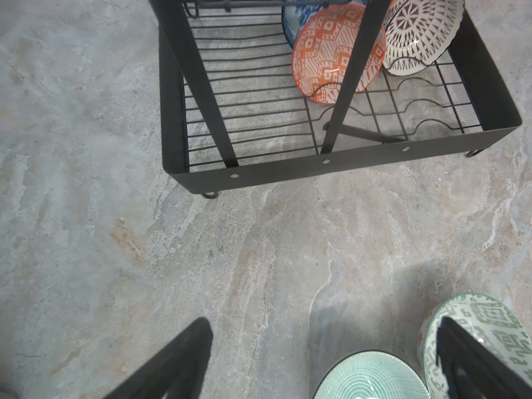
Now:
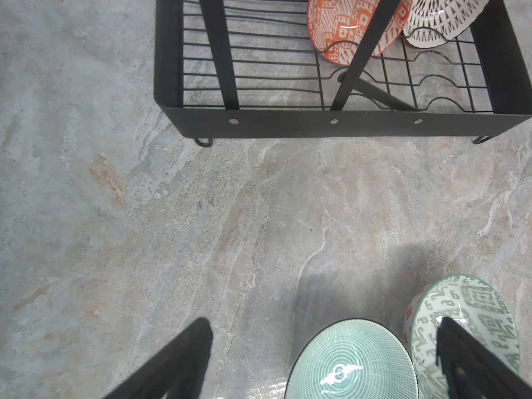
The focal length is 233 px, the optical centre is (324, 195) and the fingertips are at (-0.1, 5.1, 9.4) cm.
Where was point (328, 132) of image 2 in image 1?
[322, 171]
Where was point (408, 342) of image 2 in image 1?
[421, 369]
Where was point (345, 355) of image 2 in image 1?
[362, 387]
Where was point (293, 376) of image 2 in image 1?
out of view
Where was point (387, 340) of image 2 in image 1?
[400, 369]
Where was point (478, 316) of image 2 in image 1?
[493, 332]
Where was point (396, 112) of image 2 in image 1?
[382, 145]
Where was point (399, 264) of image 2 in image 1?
[406, 287]
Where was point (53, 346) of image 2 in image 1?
out of view
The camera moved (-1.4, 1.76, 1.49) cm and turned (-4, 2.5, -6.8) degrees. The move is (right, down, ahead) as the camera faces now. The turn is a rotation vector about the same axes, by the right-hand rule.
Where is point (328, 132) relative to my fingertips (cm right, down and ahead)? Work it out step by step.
Same point in image 1: (322, 171)
Lens distortion: small, but non-square pixels can throw off triangulation
Estimated depth ≈ 25.6 cm
Right of the camera ≈ 0.4 cm
Down from the camera ≈ -6.5 cm
From the fingertips = (right, down, depth) − fingertips = (0.4, -6.5, 25.6) − (-0.1, 5.1, 9.4) = (0.5, -11.6, 16.2) cm
Between the fingers? no
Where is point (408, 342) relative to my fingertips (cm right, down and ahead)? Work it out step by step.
Same point in image 1: (421, 369)
Lens distortion: small, but non-square pixels can throw off triangulation
Estimated depth ≈ 21.3 cm
Right of the camera ≈ 7.6 cm
Down from the camera ≈ 12.6 cm
From the fingertips = (right, down, depth) − fingertips = (7.6, 12.6, 21.3) − (-0.1, 5.1, 9.4) = (7.7, 7.5, 11.9) cm
Between the fingers? no
